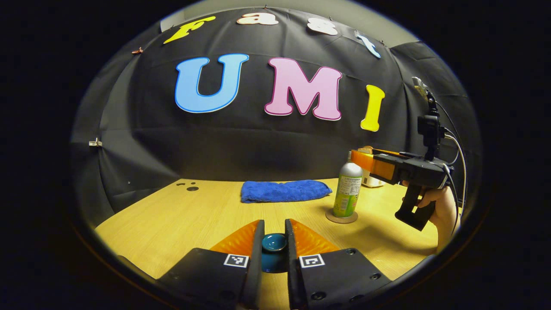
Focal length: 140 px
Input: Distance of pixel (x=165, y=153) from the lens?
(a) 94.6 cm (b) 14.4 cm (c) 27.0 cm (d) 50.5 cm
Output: d
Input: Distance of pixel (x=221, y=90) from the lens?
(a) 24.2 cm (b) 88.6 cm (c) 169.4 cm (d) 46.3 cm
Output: d
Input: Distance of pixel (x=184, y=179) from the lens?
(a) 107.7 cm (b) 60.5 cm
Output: b
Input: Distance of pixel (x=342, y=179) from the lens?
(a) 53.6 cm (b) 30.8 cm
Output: b
